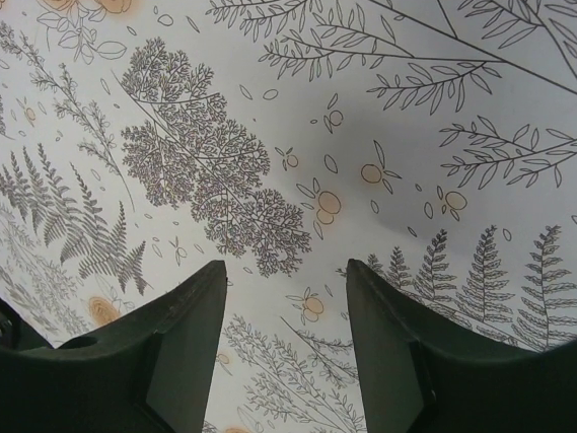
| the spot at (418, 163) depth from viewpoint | 151mm |
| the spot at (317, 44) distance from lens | 150mm |
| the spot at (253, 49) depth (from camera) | 162mm |
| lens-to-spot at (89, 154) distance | 238mm |
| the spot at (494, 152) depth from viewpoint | 137mm |
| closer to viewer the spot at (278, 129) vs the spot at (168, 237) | The spot at (278, 129) |
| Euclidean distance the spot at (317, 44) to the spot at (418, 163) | 59mm |
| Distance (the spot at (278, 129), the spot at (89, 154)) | 133mm |
